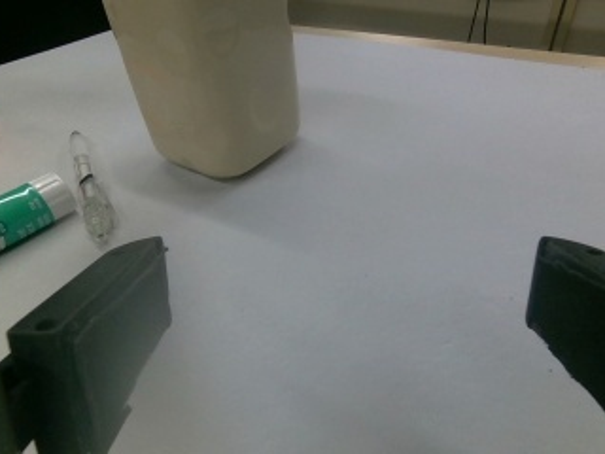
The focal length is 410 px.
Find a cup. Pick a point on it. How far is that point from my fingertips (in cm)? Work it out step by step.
Where the fingertips would meet: at (343, 250), depth ~ 11.2 cm
Cup: at (208, 80), depth ~ 20.6 cm
Ahead = object depth - fingertip depth = 20.6 - 11.2 = 9.4 cm
Right of the fingertips ~ -6.0 cm
Down from the fingertips ~ -8.0 cm
Straight-line distance = sqrt(ahead**2 + right**2 + down**2) = sqrt(9.4**2 + (-6.0)**2 + (-8.0)**2) = 13.7 cm
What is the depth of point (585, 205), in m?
0.211
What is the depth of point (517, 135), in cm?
27.0
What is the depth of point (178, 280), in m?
0.192
